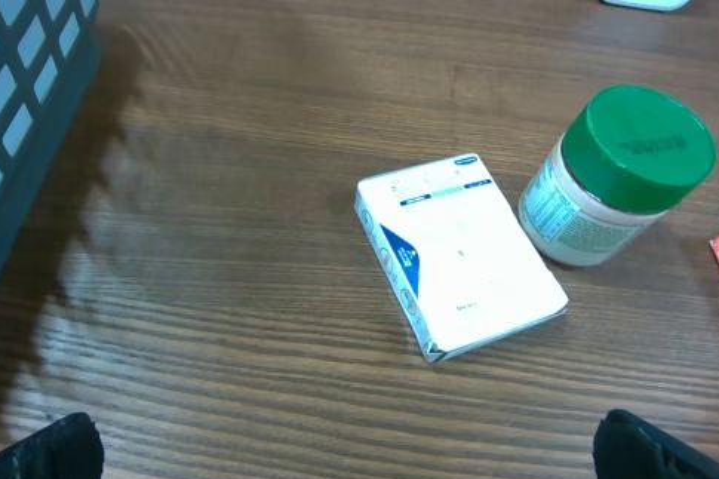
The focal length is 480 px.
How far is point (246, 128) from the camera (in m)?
0.32
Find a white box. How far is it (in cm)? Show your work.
Pixel: (476, 288)
Opposite edges: (418, 166), (501, 337)
Span in pixels = √((501 - 418)² + (337 - 166)²) = 190 px
Actual span ≈ 11.0 cm
Distance from the camera = focal length × actual span / span in pixels = 480 × 11.0 / 190 = 27.8 cm
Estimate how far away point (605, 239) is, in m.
0.26
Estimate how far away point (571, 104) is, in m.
0.36
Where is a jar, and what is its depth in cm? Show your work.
Pixel: (635, 154)
Opposite edges: (566, 131), (655, 220)
Span in pixels = √((655 - 566)² + (220 - 131)²) = 126 px
Actual span ≈ 6.4 cm
Distance from the camera = focal length × actual span / span in pixels = 480 × 6.4 / 126 = 24.4 cm
